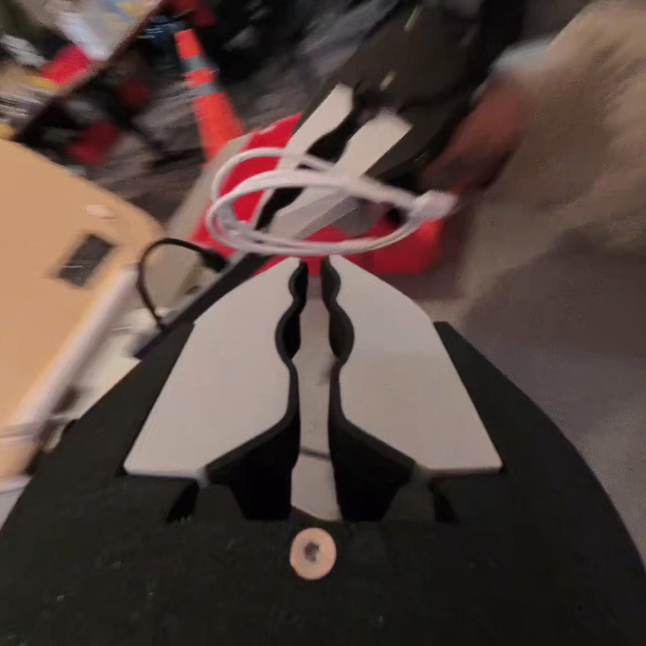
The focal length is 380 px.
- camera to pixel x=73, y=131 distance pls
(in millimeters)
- The depth is 3915 mm.
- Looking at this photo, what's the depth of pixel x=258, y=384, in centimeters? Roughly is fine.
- Somewhere near 8 cm.
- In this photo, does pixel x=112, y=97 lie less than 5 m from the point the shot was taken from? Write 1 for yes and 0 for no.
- 1
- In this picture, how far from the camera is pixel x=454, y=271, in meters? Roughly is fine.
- Maybe 0.38 m.
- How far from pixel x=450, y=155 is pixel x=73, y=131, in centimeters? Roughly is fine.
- ~503 cm
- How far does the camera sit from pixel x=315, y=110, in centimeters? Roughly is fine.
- Roughly 22 cm from the viewpoint.
